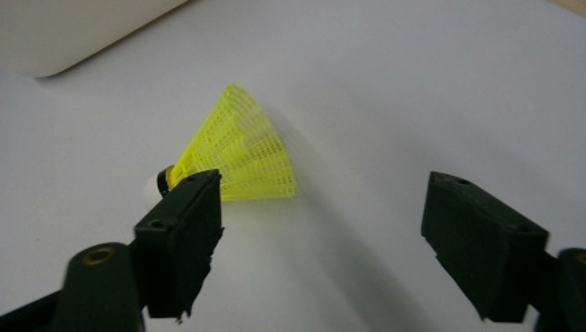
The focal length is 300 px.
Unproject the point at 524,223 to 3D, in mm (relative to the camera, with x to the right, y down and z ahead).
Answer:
(52, 13, 67)

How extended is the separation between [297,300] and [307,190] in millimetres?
59

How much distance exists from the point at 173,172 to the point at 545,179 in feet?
0.646

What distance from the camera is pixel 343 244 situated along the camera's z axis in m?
0.157

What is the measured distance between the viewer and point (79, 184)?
7.85 inches

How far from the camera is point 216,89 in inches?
8.67

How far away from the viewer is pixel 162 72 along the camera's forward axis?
237 mm

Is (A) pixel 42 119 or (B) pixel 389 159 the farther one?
(A) pixel 42 119

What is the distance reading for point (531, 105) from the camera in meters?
0.179

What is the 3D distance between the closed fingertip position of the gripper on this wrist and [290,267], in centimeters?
6.4

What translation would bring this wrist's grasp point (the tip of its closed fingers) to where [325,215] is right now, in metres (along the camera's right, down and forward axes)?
(0.009, 0.021, 0.054)

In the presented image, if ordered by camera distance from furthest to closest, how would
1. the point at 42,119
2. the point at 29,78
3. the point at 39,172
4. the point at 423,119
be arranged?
the point at 29,78
the point at 42,119
the point at 39,172
the point at 423,119

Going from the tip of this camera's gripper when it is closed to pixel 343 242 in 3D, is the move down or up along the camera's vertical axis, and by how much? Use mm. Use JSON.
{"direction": "down", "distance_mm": 34}

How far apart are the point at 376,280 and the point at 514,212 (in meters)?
0.088

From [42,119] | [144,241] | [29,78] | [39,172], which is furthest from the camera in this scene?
[29,78]

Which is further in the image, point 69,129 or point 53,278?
point 69,129

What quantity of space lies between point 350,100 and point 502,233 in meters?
0.146

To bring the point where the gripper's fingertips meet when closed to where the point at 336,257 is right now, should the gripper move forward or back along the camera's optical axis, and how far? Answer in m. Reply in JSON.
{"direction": "forward", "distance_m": 0.042}

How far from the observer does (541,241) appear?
0.064 metres

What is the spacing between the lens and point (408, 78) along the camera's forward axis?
201 mm

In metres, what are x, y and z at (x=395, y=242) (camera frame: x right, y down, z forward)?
(0.053, 0.039, 0.154)

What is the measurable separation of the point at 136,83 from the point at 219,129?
0.464 feet

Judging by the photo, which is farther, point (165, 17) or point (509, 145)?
point (165, 17)

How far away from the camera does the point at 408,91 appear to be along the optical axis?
0.196 m

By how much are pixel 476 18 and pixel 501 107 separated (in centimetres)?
8.0

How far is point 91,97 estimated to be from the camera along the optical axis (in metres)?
0.236

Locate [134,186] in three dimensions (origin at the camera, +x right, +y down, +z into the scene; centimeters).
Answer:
(-10.1, 1.3, 19.2)
